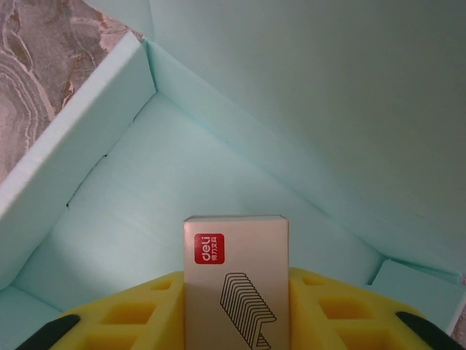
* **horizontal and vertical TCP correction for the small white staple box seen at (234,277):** 0.001 m to the left, 0.013 m up
